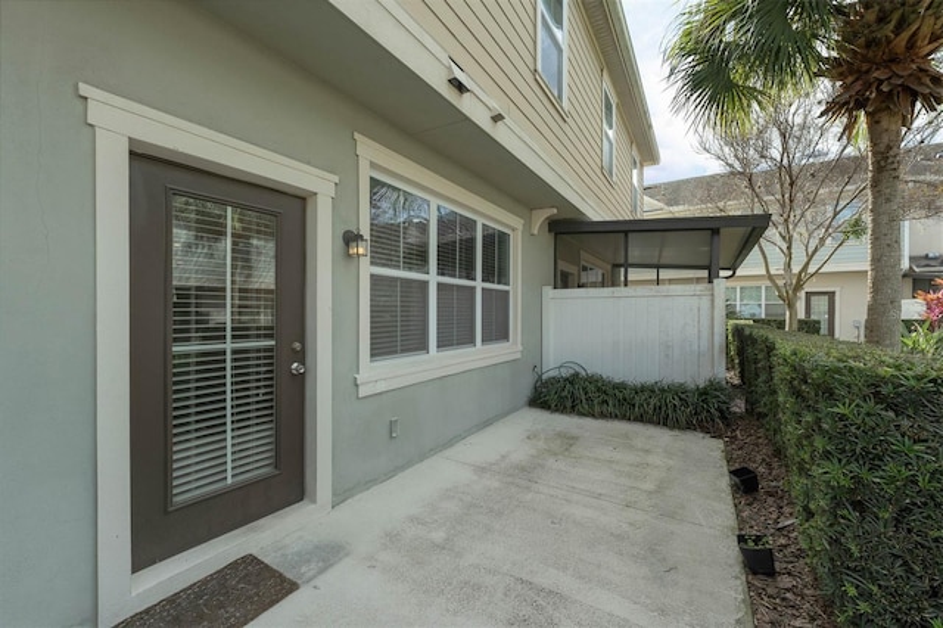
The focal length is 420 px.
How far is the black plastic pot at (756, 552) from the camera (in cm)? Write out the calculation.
Endpoints: (752, 534), (762, 575)
Actual span ≈ 23.9 cm
Span in pixels = √((762 − 752)² + (575 − 534)²) = 42 px
Distance from the camera = focal length × actual span / span in pixels = 420 × 23.9 / 42 = 239.0 cm
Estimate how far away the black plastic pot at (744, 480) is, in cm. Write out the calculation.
Endpoints: (730, 476), (758, 476)
Actual span ≈ 22.2 cm
Span in pixels = 758 − 730 = 28 px
Distance from the camera = focal length × actual span / span in pixels = 420 × 22.2 / 28 = 333.0 cm
